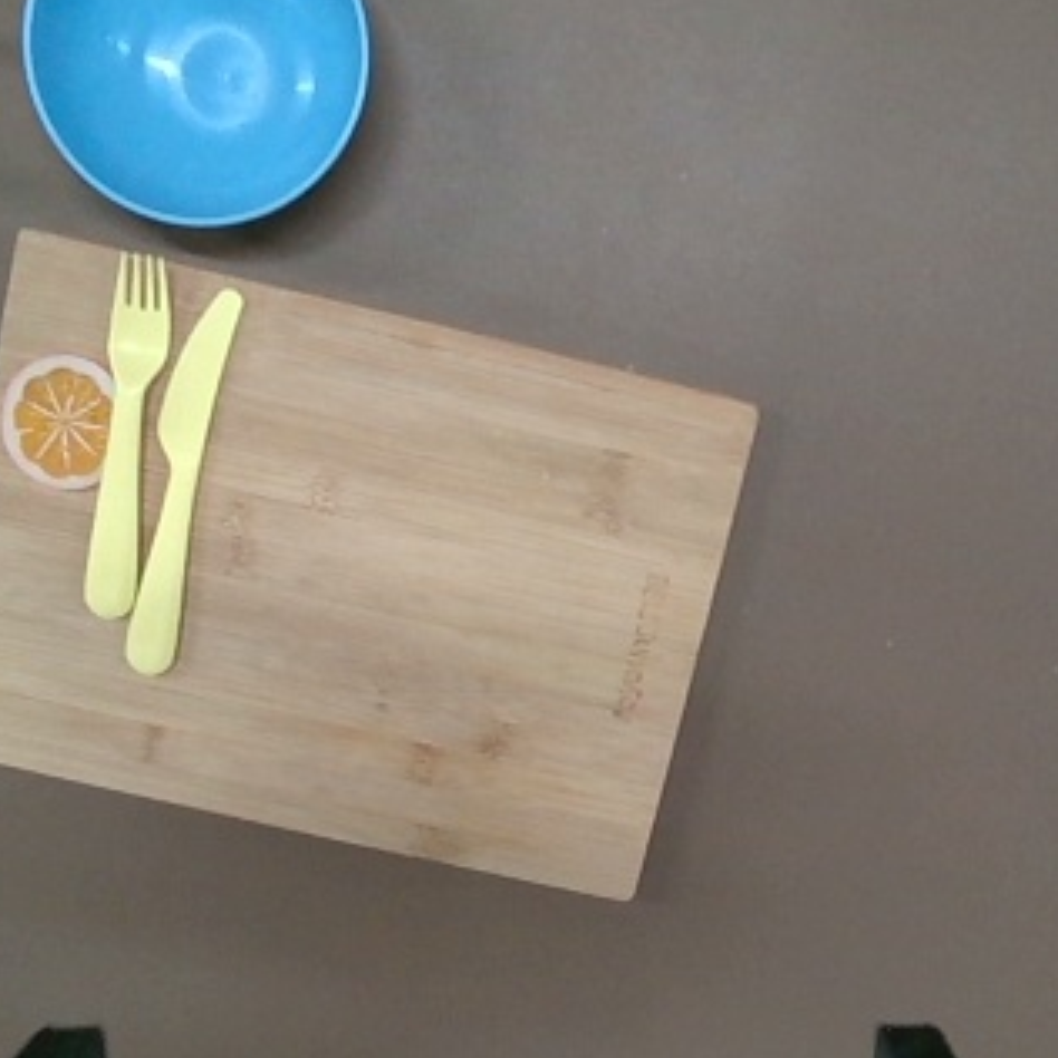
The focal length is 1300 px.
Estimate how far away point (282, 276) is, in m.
0.574
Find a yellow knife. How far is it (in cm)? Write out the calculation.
Pixel: (189, 396)
Edge pixels: (141, 670), (211, 302)
Span in pixels = √((211 − 141)² + (670 − 302)²) = 375 px
Physical span ≈ 16.7 cm
Depth = focal length × physical span / span in pixels = 1300 × 16.7 / 375 = 57.9 cm
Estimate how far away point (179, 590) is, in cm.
57.7
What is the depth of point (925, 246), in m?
0.581
